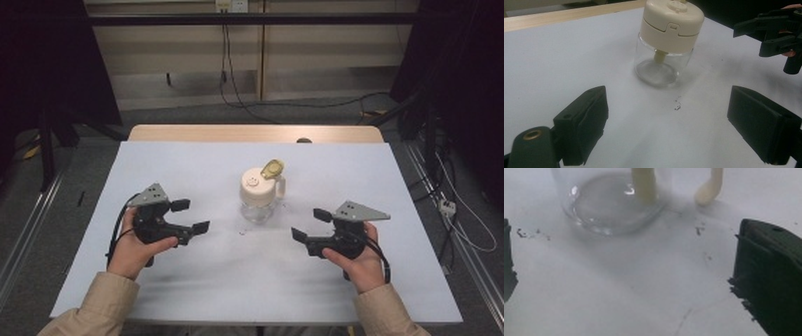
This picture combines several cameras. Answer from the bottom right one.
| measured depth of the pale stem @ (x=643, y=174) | 0.191 meters |
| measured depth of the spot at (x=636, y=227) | 0.225 meters |
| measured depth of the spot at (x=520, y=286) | 0.194 meters |
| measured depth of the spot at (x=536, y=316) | 0.180 meters |
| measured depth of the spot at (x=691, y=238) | 0.221 meters |
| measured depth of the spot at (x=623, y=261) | 0.207 meters |
